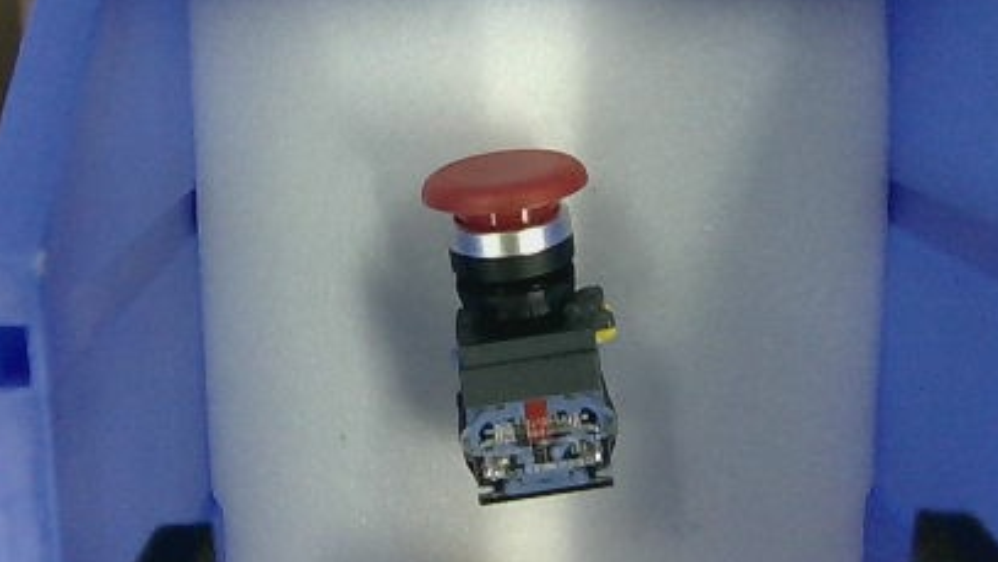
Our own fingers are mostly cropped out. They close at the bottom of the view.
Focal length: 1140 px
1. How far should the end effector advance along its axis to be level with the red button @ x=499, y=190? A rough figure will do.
0.10 m forward.
